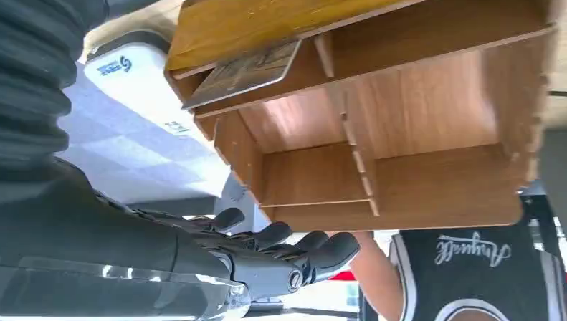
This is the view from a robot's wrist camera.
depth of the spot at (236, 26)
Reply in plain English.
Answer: The distance between the lens and the spot at (236, 26) is 0.178 meters.
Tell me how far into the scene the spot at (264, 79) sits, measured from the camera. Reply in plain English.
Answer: The distance from the camera to the spot at (264, 79) comes out to 0.133 meters.
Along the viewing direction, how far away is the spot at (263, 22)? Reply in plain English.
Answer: From the viewpoint of this photo, the spot at (263, 22) is 0.167 meters away.
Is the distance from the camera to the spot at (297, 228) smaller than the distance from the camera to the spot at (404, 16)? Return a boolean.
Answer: False
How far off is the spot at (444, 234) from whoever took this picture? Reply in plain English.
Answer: Measured from the camera, the spot at (444, 234) is 0.806 meters away.
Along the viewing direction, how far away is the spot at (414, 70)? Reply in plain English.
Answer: Measured from the camera, the spot at (414, 70) is 0.209 meters away.
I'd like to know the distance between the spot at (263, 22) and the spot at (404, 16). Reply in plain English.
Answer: The straight-line distance between the spot at (263, 22) and the spot at (404, 16) is 0.078 meters.
